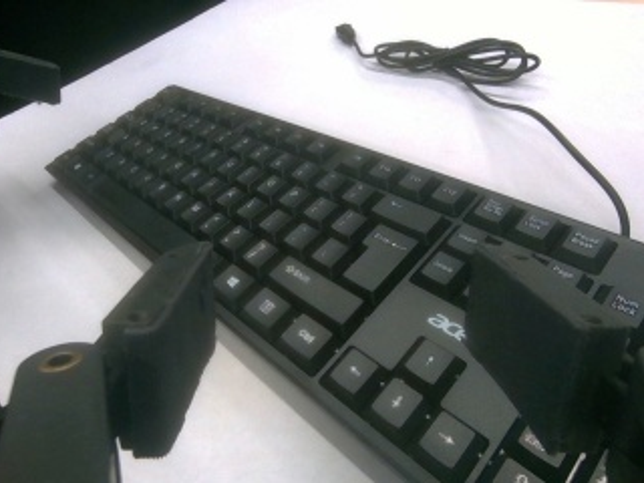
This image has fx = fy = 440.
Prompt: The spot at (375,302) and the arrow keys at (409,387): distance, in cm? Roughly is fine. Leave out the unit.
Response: 4

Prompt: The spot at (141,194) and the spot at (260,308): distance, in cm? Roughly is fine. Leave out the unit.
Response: 13

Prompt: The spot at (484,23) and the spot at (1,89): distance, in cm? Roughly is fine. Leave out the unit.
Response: 38

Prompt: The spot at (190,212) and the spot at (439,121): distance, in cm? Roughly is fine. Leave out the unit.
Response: 17

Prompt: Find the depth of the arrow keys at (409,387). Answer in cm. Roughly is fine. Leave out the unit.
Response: 15

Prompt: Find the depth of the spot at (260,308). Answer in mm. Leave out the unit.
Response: 187

